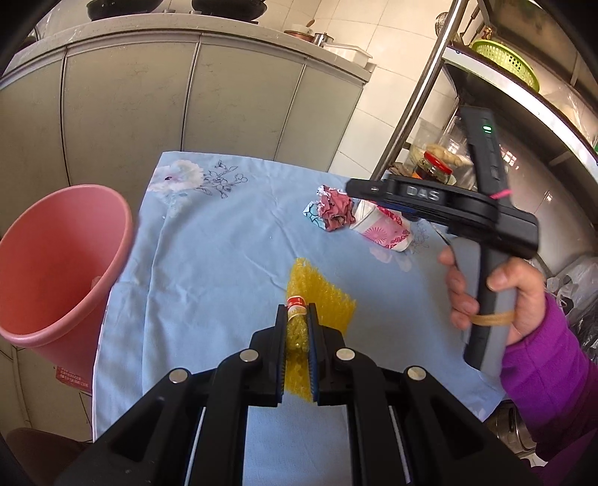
quick q: point (x=459, y=394) under 0.11 meters from the cam?
=> no
What's the camera's distance to point (x=212, y=292)? I need it in m. Digits only.
=> 0.185
How far is point (x=431, y=260) to point (x=119, y=337)? I need it in m. Digits only.
=> 0.425
Distance from point (x=126, y=121) to point (x=487, y=290)? I need it in m. Digits only.
=> 0.798
Find the distance between point (x=119, y=337) and the camera. I need it in m. Digits only.
=> 0.120
Estimate the camera's range to point (x=327, y=163). I need it in m. Digits only.
=> 1.136
Please estimate how far point (x=212, y=292) lies from point (x=327, y=163). I need it in m. Digits only.
=> 1.101
Along the viewing direction, how far away is point (x=487, y=290)? I need it in m. Digits only.
=> 0.134
